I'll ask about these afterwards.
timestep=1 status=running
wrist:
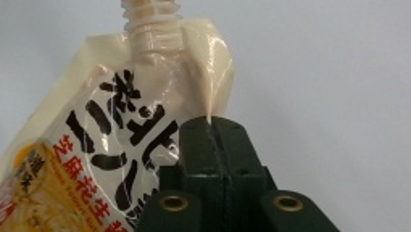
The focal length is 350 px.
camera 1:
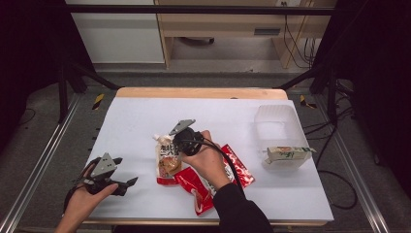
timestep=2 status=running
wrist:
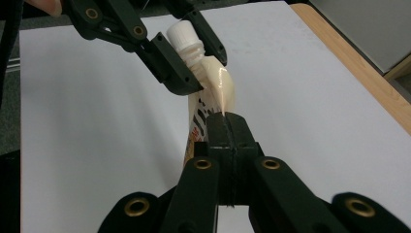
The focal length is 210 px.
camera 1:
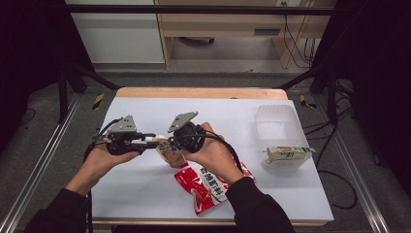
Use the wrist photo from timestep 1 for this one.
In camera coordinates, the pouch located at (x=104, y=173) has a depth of 11 cm.
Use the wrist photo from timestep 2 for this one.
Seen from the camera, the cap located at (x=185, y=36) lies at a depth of 10 cm.
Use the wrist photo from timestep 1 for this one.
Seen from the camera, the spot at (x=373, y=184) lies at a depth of 22 cm.
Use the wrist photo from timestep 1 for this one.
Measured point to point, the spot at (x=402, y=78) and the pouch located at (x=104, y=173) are 25 cm apart.
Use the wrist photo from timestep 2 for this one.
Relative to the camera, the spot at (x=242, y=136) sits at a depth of 9 cm.
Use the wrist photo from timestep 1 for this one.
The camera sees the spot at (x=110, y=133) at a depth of 11 cm.
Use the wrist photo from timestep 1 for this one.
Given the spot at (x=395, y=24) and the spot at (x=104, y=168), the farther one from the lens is the spot at (x=395, y=24).
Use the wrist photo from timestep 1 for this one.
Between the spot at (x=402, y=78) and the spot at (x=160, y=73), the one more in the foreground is the spot at (x=160, y=73).
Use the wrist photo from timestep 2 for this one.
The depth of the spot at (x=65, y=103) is 27 cm.
